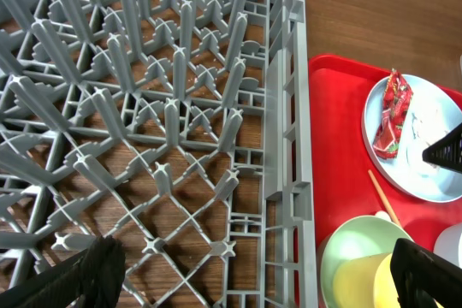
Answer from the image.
How far does the camera sit from the red tray at (344, 78)? Use inches. Leave out the unit.
15.4
How far away along the pointing direction is the pale blue-white plate at (441, 186) from the gripper fingertips? Use inches. Leave out the unit.
9.5
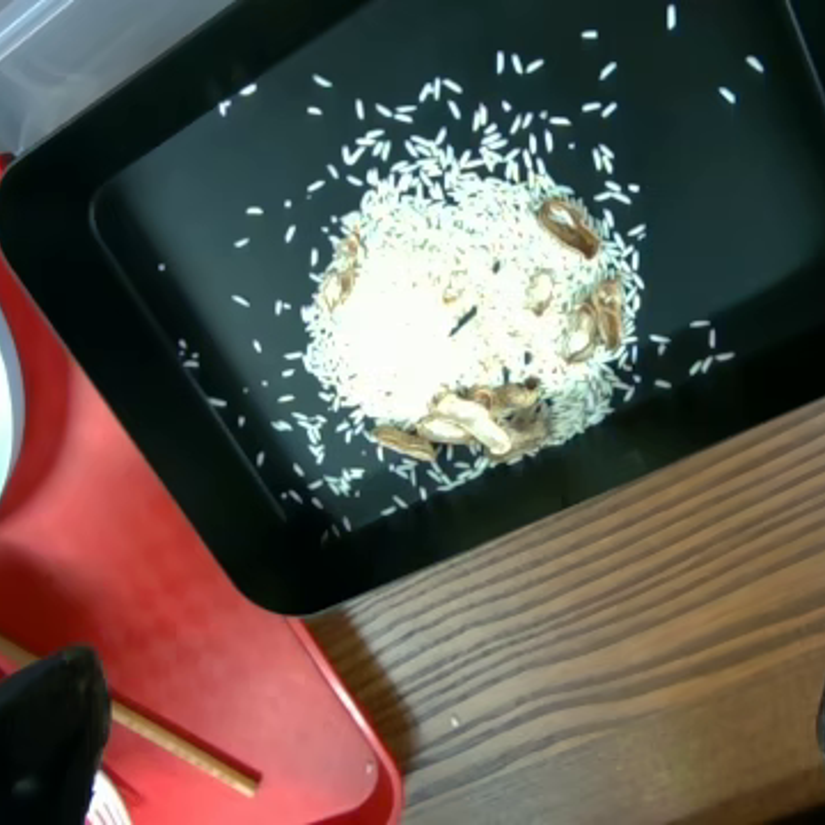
How far does the camera sit from the black tray at (807, 248)? Use inches. Leave out the unit.
10.0
How far away along the pointing direction is the red tray at (90, 571) from the gripper fingertips? Use inches. Leave out the unit.
7.9
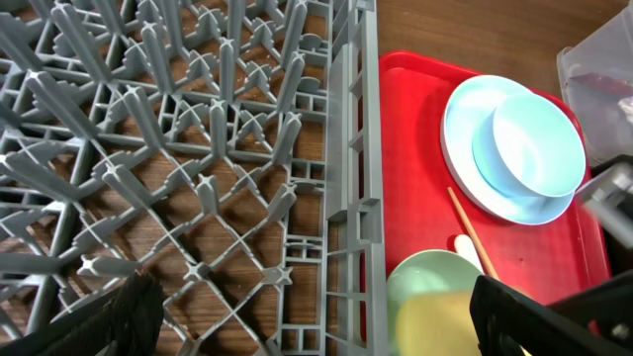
How far does the camera sit from the pale blue-white plate at (482, 92)? Use inches. Leave out the unit.
15.3
How far away along the pointing direction is the red tray at (548, 257) from the gripper fingertips? Use inches. Leave out the unit.
8.3
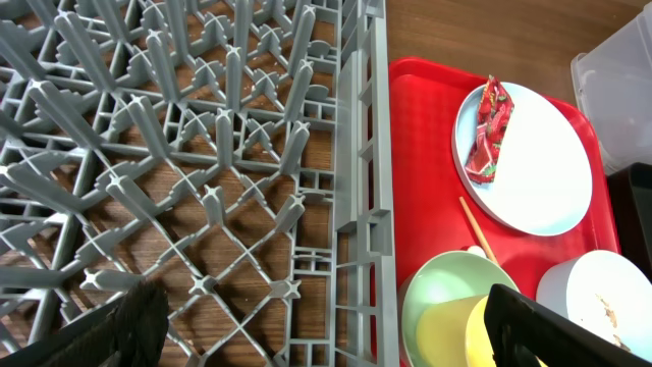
How far does the camera sit from the pale plate at (535, 198)? Use inches. Leave out the unit.
14.7
How far away along the pointing direction is the red tray at (431, 87) from the gripper fingertips? Use inches. Leave out the unit.
12.9
